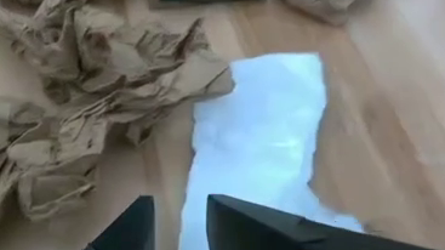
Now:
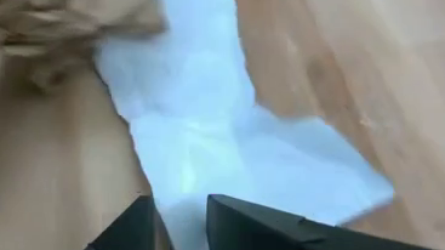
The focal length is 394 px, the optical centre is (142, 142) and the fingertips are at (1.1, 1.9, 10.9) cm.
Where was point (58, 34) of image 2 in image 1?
[150, 104]
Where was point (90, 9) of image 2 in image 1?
[175, 82]
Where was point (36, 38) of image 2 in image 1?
[132, 107]
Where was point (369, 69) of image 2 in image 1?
[420, 106]
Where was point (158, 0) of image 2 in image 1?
[228, 71]
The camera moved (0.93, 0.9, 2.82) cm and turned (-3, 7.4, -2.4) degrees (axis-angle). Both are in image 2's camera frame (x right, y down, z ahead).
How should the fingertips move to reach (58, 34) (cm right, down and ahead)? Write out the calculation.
Match in image 1: (150, 104)
Lens distortion: small
Without the rotation = (150, 104) rotated by (3, -7.4, 2.4) degrees = (101, 82)
Disparity in y = 82 - 34 = 48 px
Pixels from centre = 82 - 142 = -60 px
Depth = (focal length × move down - pixels from centre × move ahead) / disparity = (394 × 0.9 - (-60) × 2.82) / 48 = (354.6 - (-169.2)) / 48 = 523.8 / 48 = 10.9 cm
Right of the camera = (x - centre x) × depth / focal length = (58 - 142) × 10.9 / 394 = -2.3 cm
Down from the camera = (y - centre y) × depth / focal length = (34 - 142) × 10.9 / 394 = -3.0 cm
From the fingertips = (right, down, depth) - fingertips = (-2.3, -3.0, 10.9) - (1.1, 1.9, 10.9) = (-3.4, -4.9, 0.0) cm
Between the fingers? no
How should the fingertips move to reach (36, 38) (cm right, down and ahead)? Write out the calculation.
Match in image 1: (132, 107)
Lens distortion: small
Without the rotation = (132, 107) rotated by (3, -7.4, 2.4) degrees = (82, 84)
Disparity in x = 82 - 36 = 46 px
Pixels from centre = 82 - 142 = -60 px
Depth = (focal length × move right - pixels from centre × move ahead) / disparity = (394 × 0.93 - (-60) × 2.82) / 46 = (366.42 - (-169.2)) / 46 = 535.62 / 46 = 11.6 cm
Right of the camera = (x - centre x) × depth / focal length = (36 - 142) × 11.6 / 394 = -3.1 cm
Down from the camera = (y - centre y) × depth / focal length = (38 - 142) × 11.6 / 394 = -3.1 cm
From the fingertips = (right, down, depth) - fingertips = (-3.1, -3.1, 11.6) - (1.1, 1.9, 10.9) = (-4.2, -5.0, 0.7) cm
Between the fingers? no
